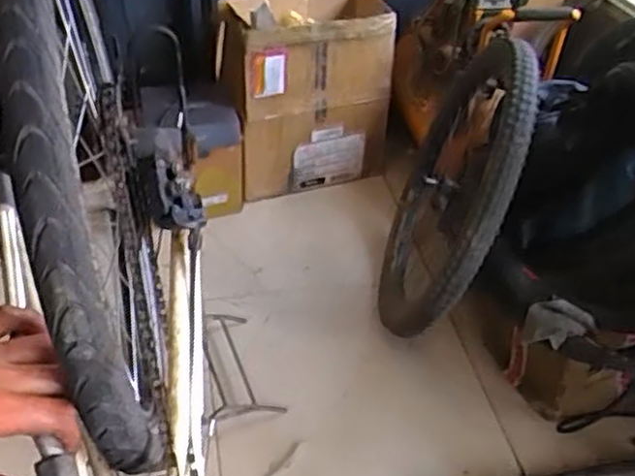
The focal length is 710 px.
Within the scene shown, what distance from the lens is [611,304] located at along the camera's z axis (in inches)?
52.31

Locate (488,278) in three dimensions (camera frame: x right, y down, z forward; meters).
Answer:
(0.350, 0.084, 1.471)

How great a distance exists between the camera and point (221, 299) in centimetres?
168.3

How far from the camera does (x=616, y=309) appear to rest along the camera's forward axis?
1327mm

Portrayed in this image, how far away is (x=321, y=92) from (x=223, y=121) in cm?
26.5

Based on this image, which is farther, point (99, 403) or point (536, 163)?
point (536, 163)

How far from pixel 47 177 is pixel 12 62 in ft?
0.23

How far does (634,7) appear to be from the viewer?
1793mm

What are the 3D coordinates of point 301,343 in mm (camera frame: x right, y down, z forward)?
(-34, 234, 1580)

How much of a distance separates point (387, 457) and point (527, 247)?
0.50m

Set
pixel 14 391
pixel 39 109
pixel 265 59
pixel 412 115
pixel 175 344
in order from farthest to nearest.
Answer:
1. pixel 412 115
2. pixel 265 59
3. pixel 175 344
4. pixel 14 391
5. pixel 39 109

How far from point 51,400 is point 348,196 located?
5.446 feet

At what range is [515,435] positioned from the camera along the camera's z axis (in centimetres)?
148.6

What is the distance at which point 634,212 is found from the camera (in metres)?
1.30

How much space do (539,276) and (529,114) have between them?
1.048 ft

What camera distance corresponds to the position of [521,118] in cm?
126.6

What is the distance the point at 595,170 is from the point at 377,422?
64.9 centimetres

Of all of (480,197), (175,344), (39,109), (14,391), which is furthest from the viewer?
(480,197)

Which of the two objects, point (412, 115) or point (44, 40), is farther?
point (412, 115)

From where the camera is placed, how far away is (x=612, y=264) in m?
1.29

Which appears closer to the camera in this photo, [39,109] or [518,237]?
[39,109]

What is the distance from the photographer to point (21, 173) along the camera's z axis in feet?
1.30

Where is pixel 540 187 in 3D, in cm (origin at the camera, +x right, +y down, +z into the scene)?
(44.4, -10.0, 143.0)
